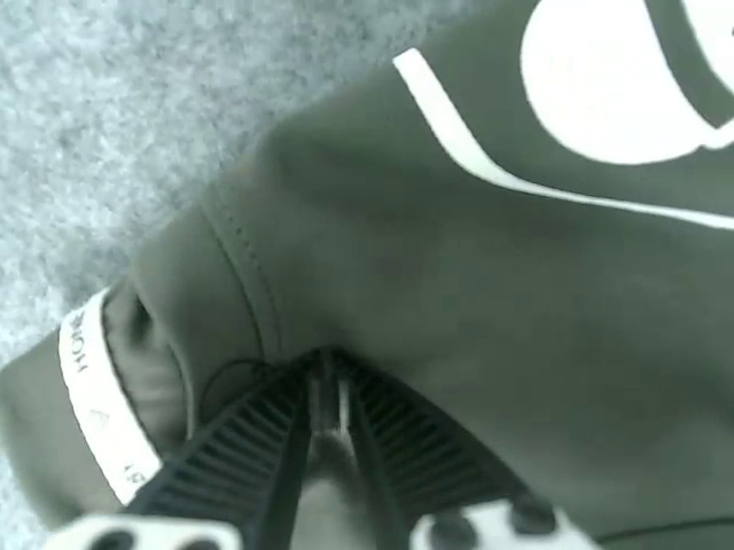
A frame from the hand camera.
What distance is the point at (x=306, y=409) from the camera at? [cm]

That's 11 centimeters.

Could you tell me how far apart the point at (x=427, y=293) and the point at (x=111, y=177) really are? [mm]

About 76 millimeters.

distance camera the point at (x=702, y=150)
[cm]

10 centimeters or so.

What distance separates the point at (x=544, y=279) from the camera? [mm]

The point at (x=544, y=279) sits about 113 millimeters away.

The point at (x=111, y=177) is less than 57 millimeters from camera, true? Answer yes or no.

no

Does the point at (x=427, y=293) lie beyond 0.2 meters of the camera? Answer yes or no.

no

